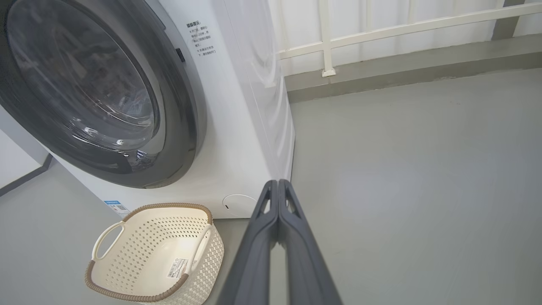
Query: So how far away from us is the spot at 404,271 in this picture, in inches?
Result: 14.9 inches
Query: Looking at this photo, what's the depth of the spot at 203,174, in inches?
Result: 18.1 inches
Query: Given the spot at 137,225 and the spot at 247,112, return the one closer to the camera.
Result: the spot at 247,112
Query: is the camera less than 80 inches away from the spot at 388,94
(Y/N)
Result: Y
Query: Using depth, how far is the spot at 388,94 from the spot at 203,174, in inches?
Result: 32.4 inches
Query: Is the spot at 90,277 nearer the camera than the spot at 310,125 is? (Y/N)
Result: Y
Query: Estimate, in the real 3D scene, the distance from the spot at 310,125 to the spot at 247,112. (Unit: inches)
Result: 21.0 inches
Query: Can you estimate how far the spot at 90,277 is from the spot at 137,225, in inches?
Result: 5.6 inches
